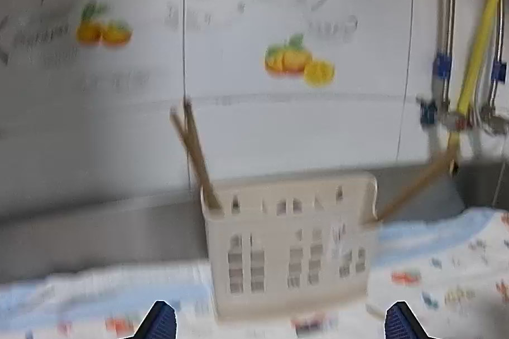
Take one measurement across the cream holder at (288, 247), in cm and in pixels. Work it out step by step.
Actual size: about 14.9 cm
Opposite edges: (288, 181), (298, 311)
Apparent size = sqrt((298 - 288)^2 + (311 - 181)^2) = 130 px
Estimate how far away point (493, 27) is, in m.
0.461
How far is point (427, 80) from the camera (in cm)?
49.2
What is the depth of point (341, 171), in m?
0.508
